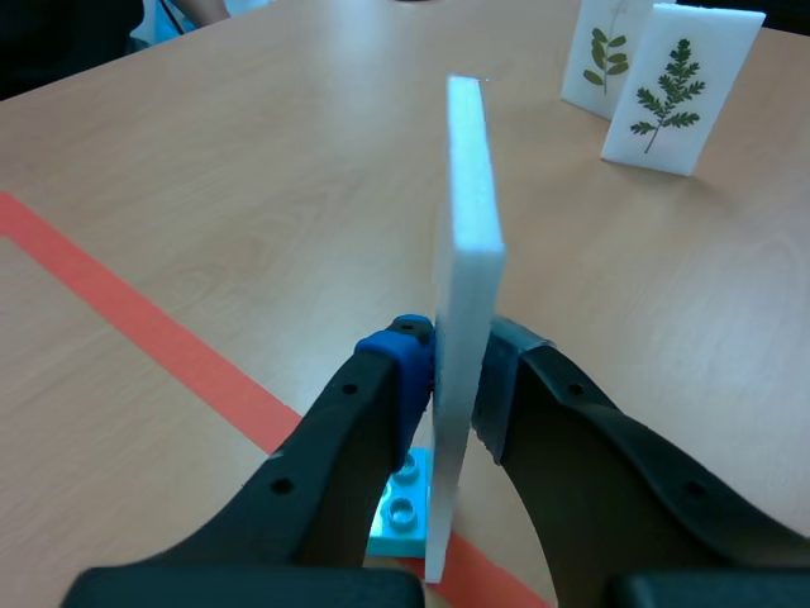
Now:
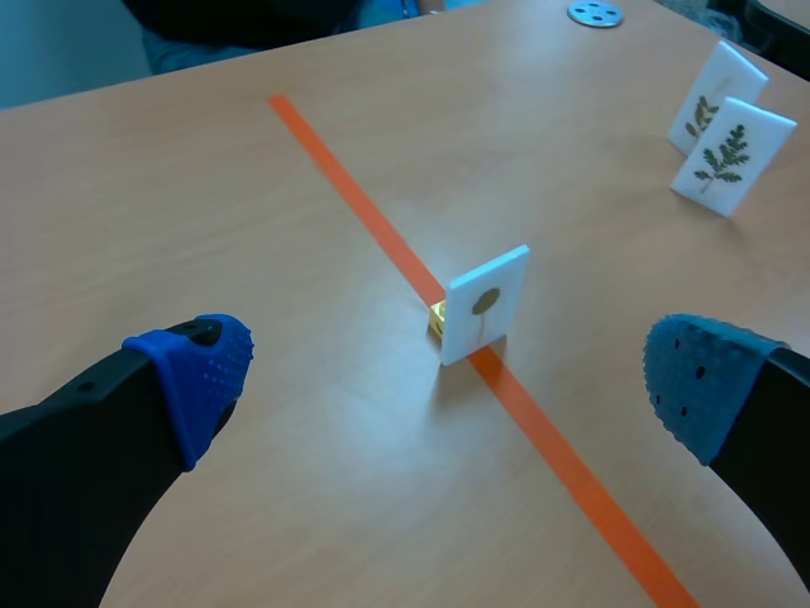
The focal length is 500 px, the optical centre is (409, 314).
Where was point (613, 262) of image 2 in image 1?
[589, 289]
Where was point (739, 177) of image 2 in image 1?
[696, 116]
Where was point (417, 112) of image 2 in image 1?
[213, 149]
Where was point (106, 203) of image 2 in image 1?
out of view
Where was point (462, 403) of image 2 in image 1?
out of view
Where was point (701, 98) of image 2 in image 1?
[595, 31]
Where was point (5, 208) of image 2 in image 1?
out of view
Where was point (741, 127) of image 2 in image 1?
[684, 42]
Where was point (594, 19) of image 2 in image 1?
out of view
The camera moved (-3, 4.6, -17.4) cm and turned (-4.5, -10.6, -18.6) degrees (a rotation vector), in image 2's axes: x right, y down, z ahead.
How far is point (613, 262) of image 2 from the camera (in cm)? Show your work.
In image 1: (589, 289)
Lens distortion: small
With the camera's turn undone = (589, 289) rotated by (4.5, 10.6, 18.6) degrees = (706, 326)
Parallax in x = 706 - 613 = 93 px
Pixels from centre = 706 - 409 = 297 px
Depth = (focal length * move right - pixels from centre * move ahead) / parallax = (500 * (-3) - 297 * (-17.4)) / 93 = (-1500 - (-5167.8)) / 93 = 3667.8 / 93 = 39.4 cm
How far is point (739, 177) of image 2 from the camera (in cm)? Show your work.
In image 1: (696, 116)
Lens distortion: small
With the camera's turn undone = (696, 116) rotated by (4.5, 10.6, 18.6) degrees = (914, 174)
Parallax in x = 914 - 739 = 175 px
Pixels from centre = 914 - 409 = 505 px
Depth = (focal length * move right - pixels from centre * move ahead) / parallax = (500 * (-3) - 505 * (-17.4)) / 175 = (-1500 - (-8787)) / 175 = 7287 / 175 = 41.6 cm
